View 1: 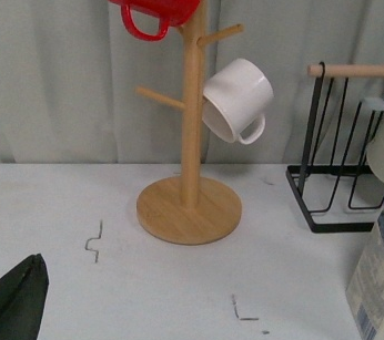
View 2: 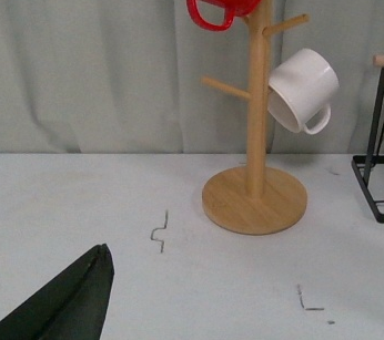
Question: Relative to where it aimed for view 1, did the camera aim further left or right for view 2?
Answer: left

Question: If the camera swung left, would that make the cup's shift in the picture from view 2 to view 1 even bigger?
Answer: no

